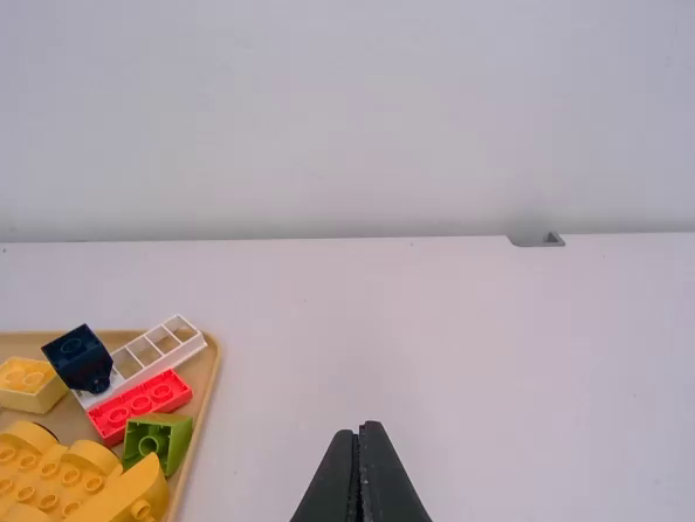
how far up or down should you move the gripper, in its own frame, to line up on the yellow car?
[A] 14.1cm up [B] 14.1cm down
B
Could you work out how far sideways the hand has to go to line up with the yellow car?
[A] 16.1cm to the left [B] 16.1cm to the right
A
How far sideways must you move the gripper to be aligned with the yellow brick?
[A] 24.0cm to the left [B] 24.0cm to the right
A
